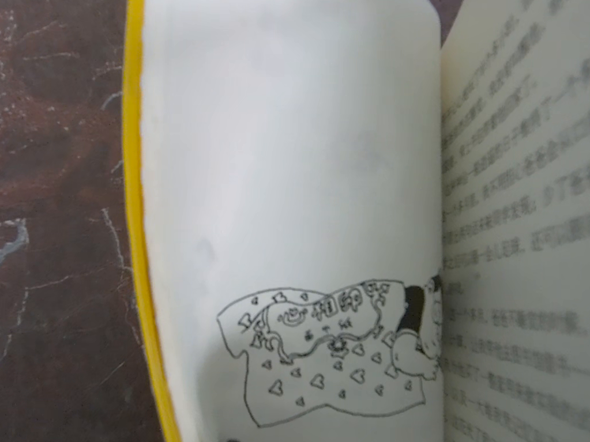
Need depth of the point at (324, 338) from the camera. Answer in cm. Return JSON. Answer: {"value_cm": 10.7}
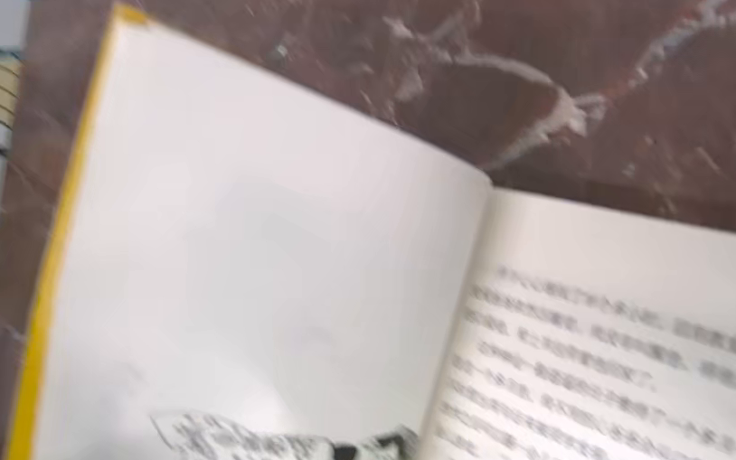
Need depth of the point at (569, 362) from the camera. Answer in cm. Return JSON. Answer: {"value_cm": 17.5}
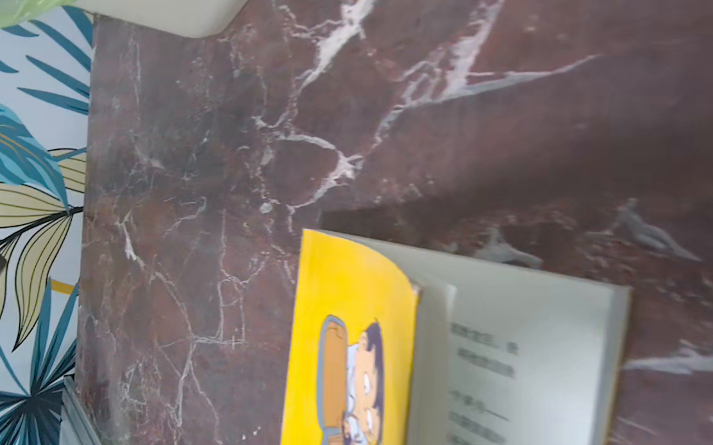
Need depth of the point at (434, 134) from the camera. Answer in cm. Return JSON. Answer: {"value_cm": 19.7}
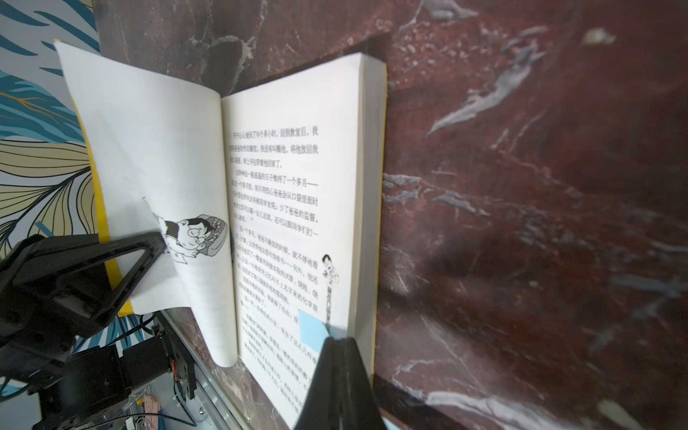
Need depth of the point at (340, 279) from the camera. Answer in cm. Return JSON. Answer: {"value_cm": 11.6}
